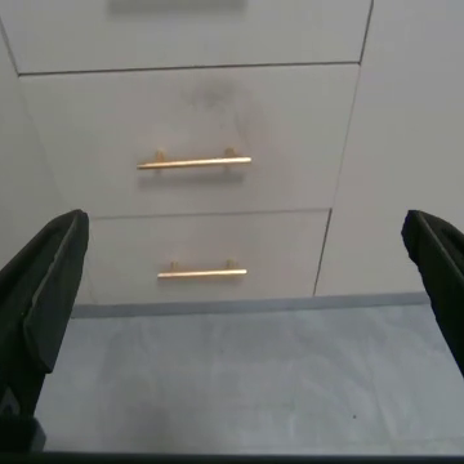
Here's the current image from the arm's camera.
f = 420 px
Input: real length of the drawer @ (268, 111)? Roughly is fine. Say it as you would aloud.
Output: Thirty-eight centimetres.
